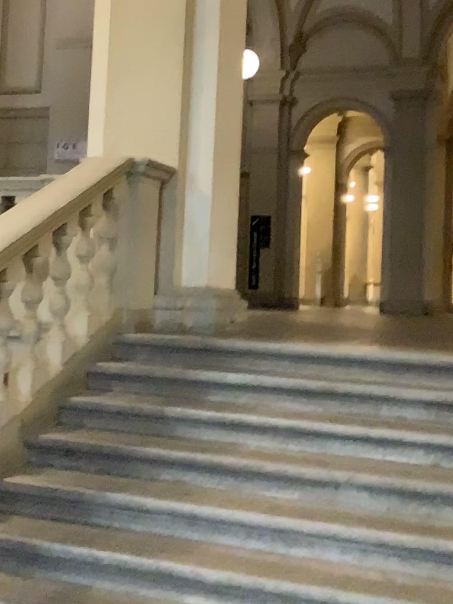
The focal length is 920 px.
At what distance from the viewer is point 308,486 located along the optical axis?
398cm

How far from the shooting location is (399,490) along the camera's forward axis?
390cm

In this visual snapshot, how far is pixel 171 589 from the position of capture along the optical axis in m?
3.49

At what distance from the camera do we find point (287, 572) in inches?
138

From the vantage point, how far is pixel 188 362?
16.5 feet

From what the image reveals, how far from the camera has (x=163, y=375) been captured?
4.93 meters

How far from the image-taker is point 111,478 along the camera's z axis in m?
4.09

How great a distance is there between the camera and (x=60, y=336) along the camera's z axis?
15.7 ft

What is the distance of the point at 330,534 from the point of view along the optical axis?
368 centimetres
